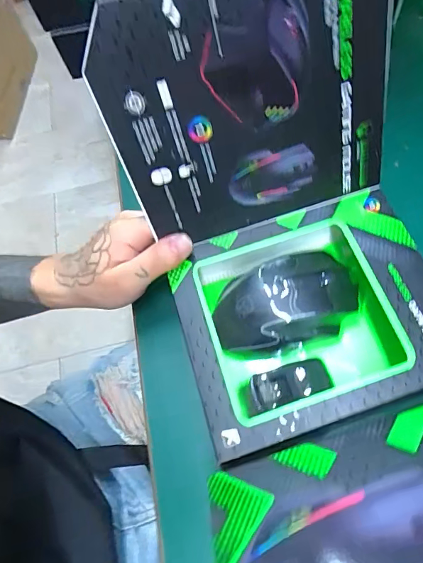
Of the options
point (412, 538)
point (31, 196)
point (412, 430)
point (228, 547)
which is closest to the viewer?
point (412, 538)

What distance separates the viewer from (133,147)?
0.262 meters

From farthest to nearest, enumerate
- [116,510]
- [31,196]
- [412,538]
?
[31,196] > [116,510] > [412,538]

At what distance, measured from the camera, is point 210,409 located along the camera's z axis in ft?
0.862

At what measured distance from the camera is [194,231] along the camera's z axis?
312 millimetres

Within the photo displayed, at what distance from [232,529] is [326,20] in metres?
0.288

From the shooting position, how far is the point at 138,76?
0.237 meters

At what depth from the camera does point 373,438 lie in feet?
0.748

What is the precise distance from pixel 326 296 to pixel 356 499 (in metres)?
0.147

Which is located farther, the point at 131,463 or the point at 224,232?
the point at 131,463

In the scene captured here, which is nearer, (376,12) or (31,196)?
(376,12)

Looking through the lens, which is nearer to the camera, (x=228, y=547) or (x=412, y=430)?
(x=228, y=547)

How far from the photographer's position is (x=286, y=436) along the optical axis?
0.243 m

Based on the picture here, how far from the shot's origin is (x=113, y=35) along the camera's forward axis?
0.221 metres

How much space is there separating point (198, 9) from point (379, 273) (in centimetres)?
19.7

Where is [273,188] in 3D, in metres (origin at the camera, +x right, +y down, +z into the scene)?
(0.047, -0.067, 0.297)

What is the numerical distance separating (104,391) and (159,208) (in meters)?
0.300

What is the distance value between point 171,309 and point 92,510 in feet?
0.679

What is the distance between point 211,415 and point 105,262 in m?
0.140

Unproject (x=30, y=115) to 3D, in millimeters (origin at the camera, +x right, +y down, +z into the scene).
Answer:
(-651, -605, 1623)

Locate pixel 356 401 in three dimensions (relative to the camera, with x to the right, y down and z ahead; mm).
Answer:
(93, 77, 244)

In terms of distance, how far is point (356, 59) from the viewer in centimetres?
24.8

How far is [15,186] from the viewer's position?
1497 millimetres
